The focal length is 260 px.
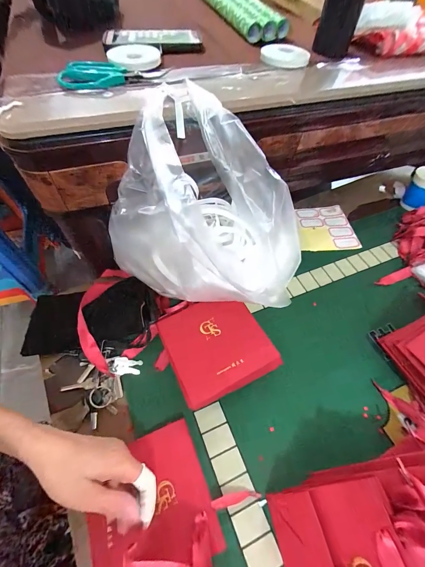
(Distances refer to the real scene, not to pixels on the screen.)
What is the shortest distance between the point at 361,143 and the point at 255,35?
279 mm

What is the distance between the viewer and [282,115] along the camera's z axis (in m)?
0.387

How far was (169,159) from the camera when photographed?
0.244 meters

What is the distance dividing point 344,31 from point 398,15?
0.114m

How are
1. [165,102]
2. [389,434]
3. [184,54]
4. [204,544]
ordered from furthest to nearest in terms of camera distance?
[184,54] → [389,434] → [165,102] → [204,544]

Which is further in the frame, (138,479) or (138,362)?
(138,362)

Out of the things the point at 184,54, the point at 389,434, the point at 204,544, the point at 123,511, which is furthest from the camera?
the point at 184,54

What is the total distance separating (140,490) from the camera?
11.07 inches

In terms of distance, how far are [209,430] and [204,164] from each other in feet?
1.288

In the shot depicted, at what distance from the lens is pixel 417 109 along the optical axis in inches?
17.74

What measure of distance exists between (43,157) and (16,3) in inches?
30.96

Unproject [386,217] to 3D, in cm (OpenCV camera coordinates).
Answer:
(41.0, -15.5, 61.7)

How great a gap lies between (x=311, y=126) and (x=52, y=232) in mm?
1006

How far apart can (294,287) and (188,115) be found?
1.096 feet

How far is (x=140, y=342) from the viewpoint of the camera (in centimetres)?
42.2

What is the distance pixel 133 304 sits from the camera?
1.451 feet

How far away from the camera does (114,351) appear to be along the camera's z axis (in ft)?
1.357

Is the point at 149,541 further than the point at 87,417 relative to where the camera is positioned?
No

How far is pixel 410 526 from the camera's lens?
0.757 feet

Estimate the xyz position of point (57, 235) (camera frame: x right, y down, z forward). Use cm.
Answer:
(-62.3, -19.2, 105.0)

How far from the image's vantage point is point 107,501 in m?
0.258

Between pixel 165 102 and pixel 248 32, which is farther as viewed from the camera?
pixel 248 32

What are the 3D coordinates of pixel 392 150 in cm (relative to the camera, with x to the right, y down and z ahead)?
(36.1, -26.7, 52.5)
